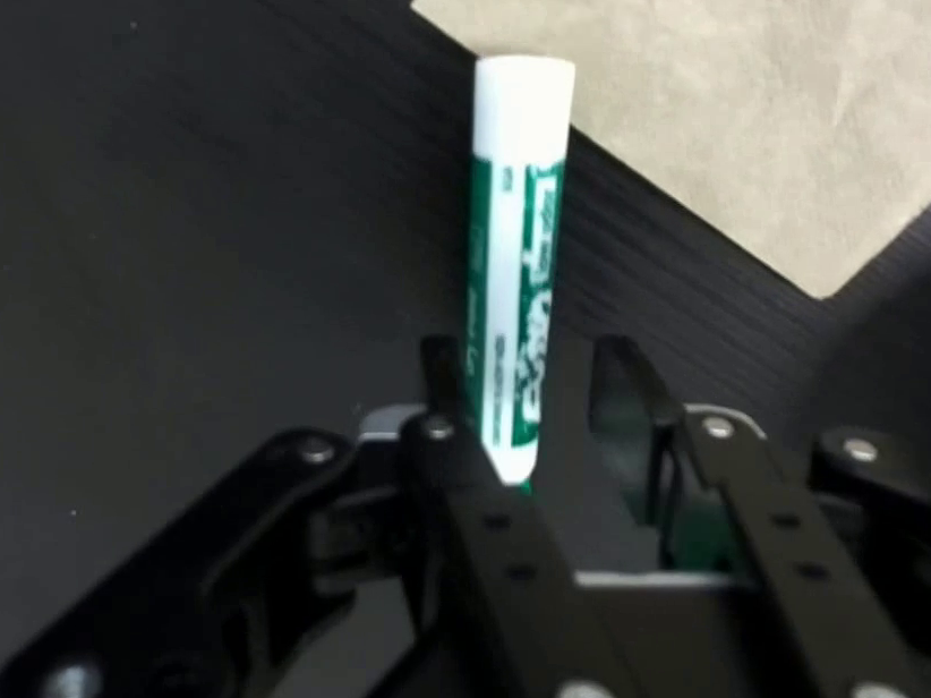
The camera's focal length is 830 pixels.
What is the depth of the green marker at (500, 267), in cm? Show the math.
Physical span ≈ 1.7 cm
Edge pixels: (469, 265), (554, 273)
Apparent span = sqrt((554 - 469)^2 + (273 - 265)^2) = 85 px
Depth = focal length * physical span / apparent span = 830 * 1.7 / 85 = 16.6 cm
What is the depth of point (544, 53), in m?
0.16
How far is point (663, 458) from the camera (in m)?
0.13
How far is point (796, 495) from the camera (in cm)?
10.2
